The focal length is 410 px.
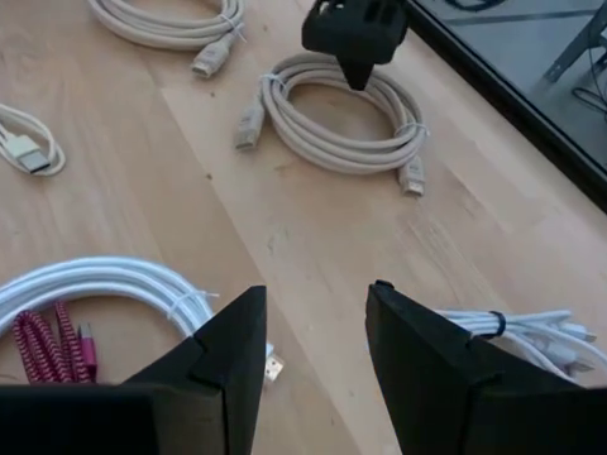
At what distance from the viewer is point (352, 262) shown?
259 millimetres

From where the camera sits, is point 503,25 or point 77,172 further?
point 503,25

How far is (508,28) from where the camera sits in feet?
9.117

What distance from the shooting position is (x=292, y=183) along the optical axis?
0.284 meters

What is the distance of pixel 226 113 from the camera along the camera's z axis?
307 mm

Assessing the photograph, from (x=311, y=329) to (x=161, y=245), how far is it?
0.319 ft

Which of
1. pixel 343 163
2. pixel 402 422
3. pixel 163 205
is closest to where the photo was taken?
pixel 402 422

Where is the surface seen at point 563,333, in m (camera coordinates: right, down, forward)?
(0.149, 0.061, 0.244)

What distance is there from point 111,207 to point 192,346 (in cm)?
19.3

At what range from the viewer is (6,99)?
0.846ft

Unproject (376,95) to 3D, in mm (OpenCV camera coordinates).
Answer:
(61, -112, 352)

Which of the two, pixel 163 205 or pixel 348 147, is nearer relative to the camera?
pixel 163 205

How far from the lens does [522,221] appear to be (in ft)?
1.072

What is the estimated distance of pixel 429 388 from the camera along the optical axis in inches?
2.84

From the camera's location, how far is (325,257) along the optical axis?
0.839 ft

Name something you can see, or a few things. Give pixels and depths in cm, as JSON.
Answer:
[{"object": "white coil", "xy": [58, 297], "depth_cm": 18.5}]

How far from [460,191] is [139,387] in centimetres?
32.6

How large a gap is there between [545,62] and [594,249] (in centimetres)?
283.0
